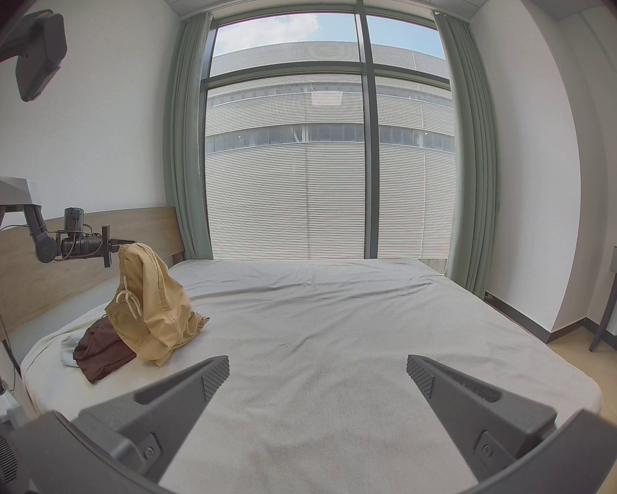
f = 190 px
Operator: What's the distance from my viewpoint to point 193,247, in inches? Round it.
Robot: approx. 59 in
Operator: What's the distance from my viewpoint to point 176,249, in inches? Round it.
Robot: approx. 56 in
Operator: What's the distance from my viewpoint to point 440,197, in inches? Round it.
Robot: approx. 53 in
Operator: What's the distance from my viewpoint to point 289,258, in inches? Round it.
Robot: approx. 64 in
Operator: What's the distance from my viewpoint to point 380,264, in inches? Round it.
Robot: approx. 50 in
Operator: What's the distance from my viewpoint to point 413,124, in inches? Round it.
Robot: approx. 50 in
